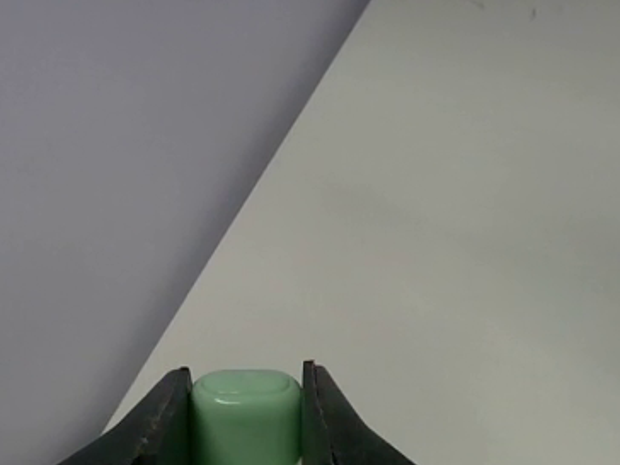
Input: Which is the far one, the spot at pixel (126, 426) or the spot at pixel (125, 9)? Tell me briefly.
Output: Probably the spot at pixel (125, 9).
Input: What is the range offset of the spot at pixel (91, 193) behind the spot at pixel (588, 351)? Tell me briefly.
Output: Close to 0.194 metres.
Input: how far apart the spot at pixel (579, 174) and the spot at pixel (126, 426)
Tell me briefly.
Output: 0.381 metres
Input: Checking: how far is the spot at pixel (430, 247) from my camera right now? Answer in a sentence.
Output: I'd estimate 0.470 metres.
